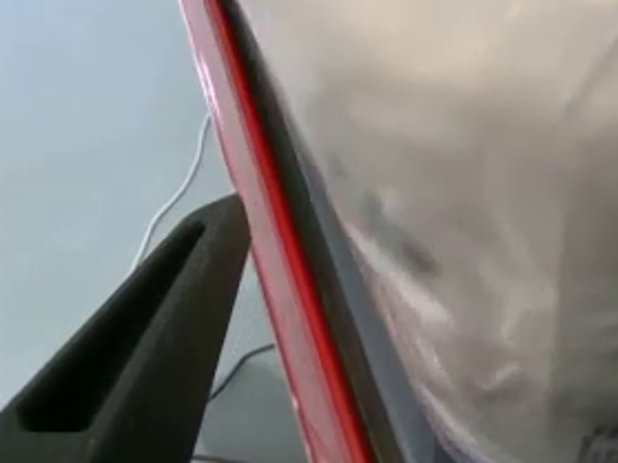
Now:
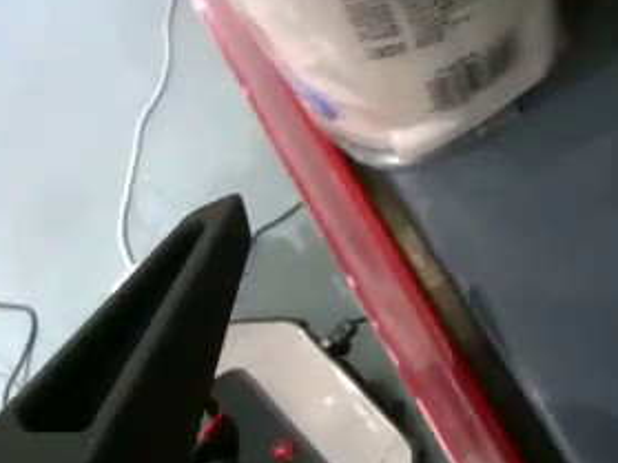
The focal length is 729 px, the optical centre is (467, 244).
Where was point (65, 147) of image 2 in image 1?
[73, 231]
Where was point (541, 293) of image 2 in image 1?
out of view
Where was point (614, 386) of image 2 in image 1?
out of view
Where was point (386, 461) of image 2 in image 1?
out of view
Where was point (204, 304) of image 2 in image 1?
on the gripper
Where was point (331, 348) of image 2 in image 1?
out of view
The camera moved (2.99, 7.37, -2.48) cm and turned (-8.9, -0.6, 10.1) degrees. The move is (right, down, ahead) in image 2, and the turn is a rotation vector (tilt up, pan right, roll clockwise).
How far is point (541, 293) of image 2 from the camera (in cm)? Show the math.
In image 1: out of view, so can't triangulate
Depth by eye ≈ 20.6 cm
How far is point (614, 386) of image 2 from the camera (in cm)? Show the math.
In image 1: out of view, so can't triangulate
Depth by eye ≈ 19.6 cm
